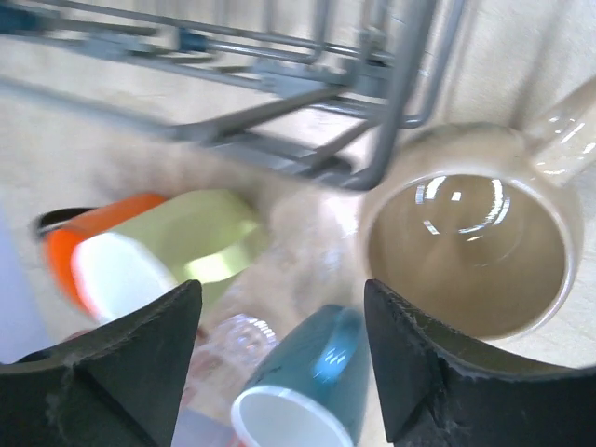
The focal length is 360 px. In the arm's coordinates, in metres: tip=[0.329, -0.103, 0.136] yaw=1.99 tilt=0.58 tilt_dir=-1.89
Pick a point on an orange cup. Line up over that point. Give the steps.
Orange cup: at (63, 261)
Where the gripper would land: (367, 191)
Error right in the picture ~ -0.217 m
Error up in the picture ~ -0.064 m
Picture right, in the arm's axes = (cos(yaw), sin(yaw)) = (cos(1.99), sin(1.99)) = (-0.407, 0.913)
Picture up, in the arm's axes = (-sin(yaw), cos(yaw)) = (-0.913, -0.407)
Move = error right * picture right + error up * picture up = -0.217 * (-0.407, 0.913) + (-0.064) * (-0.913, -0.407) = (0.147, -0.172) m
Goal = tip + move = (0.329, -0.103) + (0.147, -0.172) = (0.476, -0.275) m
Distance to move = sqrt(0.147**2 + (-0.172)**2) = 0.226 m
Already lined up (within 0.02 m)? 0.226 >= 0.02, so no
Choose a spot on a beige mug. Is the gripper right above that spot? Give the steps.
Beige mug: at (466, 246)
Where the gripper would land: (367, 191)
Error right in the picture ~ 0.068 m
Error up in the picture ~ -0.024 m
Picture right, in the arm's axes = (cos(yaw), sin(yaw)) = (cos(1.99), sin(1.99)) = (-0.407, 0.913)
Picture up, in the arm's axes = (-sin(yaw), cos(yaw)) = (-0.913, -0.407)
Move = error right * picture right + error up * picture up = 0.068 * (-0.407, 0.913) + (-0.024) * (-0.913, -0.407) = (-0.006, 0.072) m
Goal = tip + move = (0.329, -0.103) + (-0.006, 0.072) = (0.323, -0.031) m
Distance to move = sqrt((-0.006)**2 + 0.072**2) = 0.072 m
Lined up (within 0.02 m)? 0.072 >= 0.02, so no
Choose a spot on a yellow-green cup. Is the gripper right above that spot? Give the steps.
Yellow-green cup: at (209, 233)
Where the gripper would land: (367, 191)
Error right in the picture ~ -0.081 m
Error up in the picture ~ -0.017 m
Picture right, in the arm's axes = (cos(yaw), sin(yaw)) = (cos(1.99), sin(1.99)) = (-0.407, 0.913)
Picture up, in the arm's axes = (-sin(yaw), cos(yaw)) = (-0.913, -0.407)
Move = error right * picture right + error up * picture up = -0.081 * (-0.407, 0.913) + (-0.017) * (-0.913, -0.407) = (0.048, -0.067) m
Goal = tip + move = (0.329, -0.103) + (0.048, -0.067) = (0.377, -0.170) m
Distance to move = sqrt(0.048**2 + (-0.067)**2) = 0.082 m
Lined up (within 0.02 m)? 0.082 >= 0.02, so no
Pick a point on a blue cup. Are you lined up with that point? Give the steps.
Blue cup: at (316, 373)
Where the gripper would land: (367, 191)
Error right in the picture ~ 0.000 m
Error up in the picture ~ -0.090 m
Picture right, in the arm's axes = (cos(yaw), sin(yaw)) = (cos(1.99), sin(1.99)) = (-0.407, 0.913)
Picture up, in the arm's axes = (-sin(yaw), cos(yaw)) = (-0.913, -0.407)
Move = error right * picture right + error up * picture up = 0.000 * (-0.407, 0.913) + (-0.090) * (-0.913, -0.407) = (0.082, 0.037) m
Goal = tip + move = (0.329, -0.103) + (0.082, 0.037) = (0.411, -0.066) m
Distance to move = sqrt(0.082**2 + 0.037**2) = 0.090 m
Lined up (within 0.02 m)? 0.090 >= 0.02, so no
